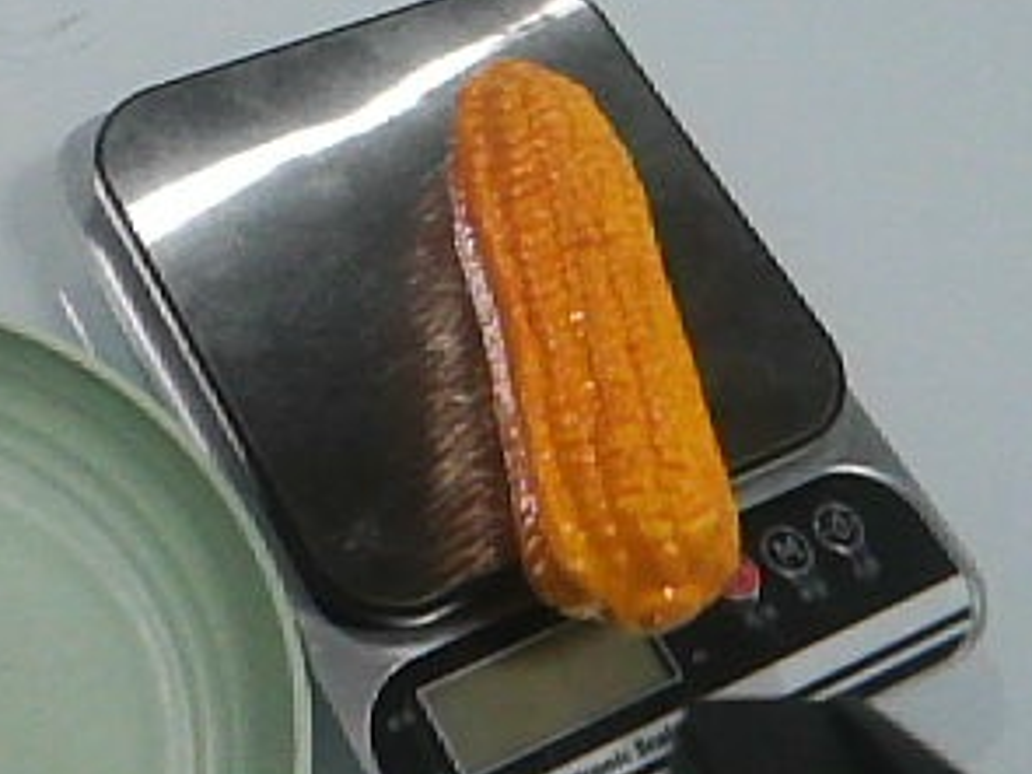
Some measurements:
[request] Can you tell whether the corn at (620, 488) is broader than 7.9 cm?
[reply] no
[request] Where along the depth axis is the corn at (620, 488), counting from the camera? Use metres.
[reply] That's 0.319 m.
